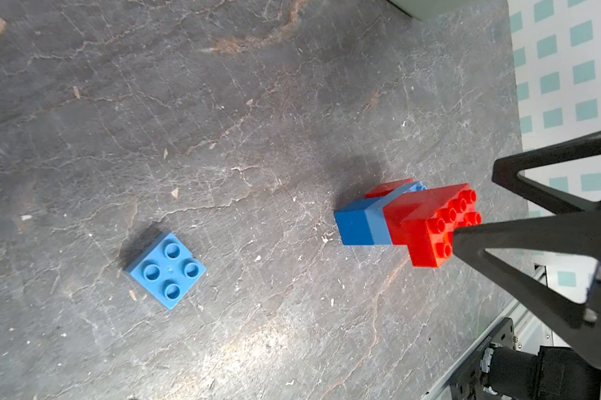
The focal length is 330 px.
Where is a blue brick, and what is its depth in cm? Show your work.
Pixel: (166, 270)
Opposite edges: (147, 249), (188, 290)
Apparent size = sqrt((188 - 147)**2 + (290 - 249)**2) = 58 px
True size ~ 3.3 cm
Depth = focal length * true size / apparent size = 330 * 3.3 / 58 = 18.8 cm
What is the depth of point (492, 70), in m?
0.536
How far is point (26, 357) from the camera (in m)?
0.167
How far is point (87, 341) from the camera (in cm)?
18.3
